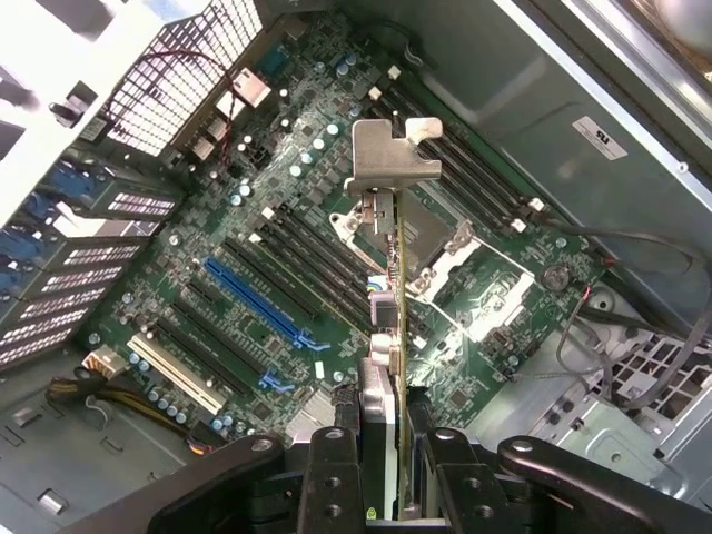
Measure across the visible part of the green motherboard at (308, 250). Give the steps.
Real size ≈ 29.3 cm
Opposite edges: (196, 166), (497, 392)
Apparent size = sqrt((497 - 196)^2 + (392 - 166)^2) = 376 px
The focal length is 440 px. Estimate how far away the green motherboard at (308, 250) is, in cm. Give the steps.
Depth = focal length * real size / apparent size = 440 * 29.3 / 376 = 34.3 cm
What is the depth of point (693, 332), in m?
0.266
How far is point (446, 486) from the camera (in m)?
0.090
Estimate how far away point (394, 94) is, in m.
0.323
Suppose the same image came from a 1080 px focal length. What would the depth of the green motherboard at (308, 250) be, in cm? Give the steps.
Depth = focal length * real size / apparent size = 1080 * 29.3 / 376 = 84.2 cm
